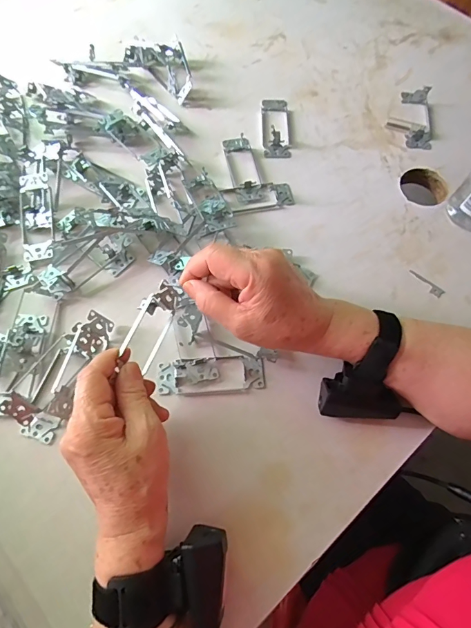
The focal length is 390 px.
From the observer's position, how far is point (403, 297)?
43.0 cm

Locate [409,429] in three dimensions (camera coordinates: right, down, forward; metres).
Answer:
(0.164, 0.109, 0.363)

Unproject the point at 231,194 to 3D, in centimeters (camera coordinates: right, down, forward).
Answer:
(-0.5, -14.7, 47.8)

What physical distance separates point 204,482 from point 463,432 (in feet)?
0.77

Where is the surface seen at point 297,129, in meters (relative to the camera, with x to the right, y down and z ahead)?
(0.084, -0.251, 0.526)

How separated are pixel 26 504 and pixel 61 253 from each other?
25.6 cm

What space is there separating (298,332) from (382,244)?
205 millimetres

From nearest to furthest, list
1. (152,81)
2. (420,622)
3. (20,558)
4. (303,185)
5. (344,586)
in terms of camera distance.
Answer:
(420,622)
(20,558)
(344,586)
(303,185)
(152,81)

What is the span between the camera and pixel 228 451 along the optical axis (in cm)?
36.7

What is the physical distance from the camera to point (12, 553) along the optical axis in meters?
0.33

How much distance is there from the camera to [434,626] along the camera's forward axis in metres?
0.23

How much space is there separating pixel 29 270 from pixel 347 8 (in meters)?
0.64

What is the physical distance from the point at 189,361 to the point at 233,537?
163mm

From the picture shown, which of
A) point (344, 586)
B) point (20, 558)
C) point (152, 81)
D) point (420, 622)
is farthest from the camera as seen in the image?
point (152, 81)

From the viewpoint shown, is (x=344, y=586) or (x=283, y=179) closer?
(x=344, y=586)

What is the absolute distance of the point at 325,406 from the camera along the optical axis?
36.3 centimetres

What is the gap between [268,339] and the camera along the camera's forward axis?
326 mm

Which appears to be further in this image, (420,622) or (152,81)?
(152,81)

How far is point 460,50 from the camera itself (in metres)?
0.59

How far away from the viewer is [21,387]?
1.247 ft

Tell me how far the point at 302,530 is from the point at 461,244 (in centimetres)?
35.9

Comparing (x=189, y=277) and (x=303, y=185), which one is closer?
(x=189, y=277)

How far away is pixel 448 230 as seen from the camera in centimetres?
46.5
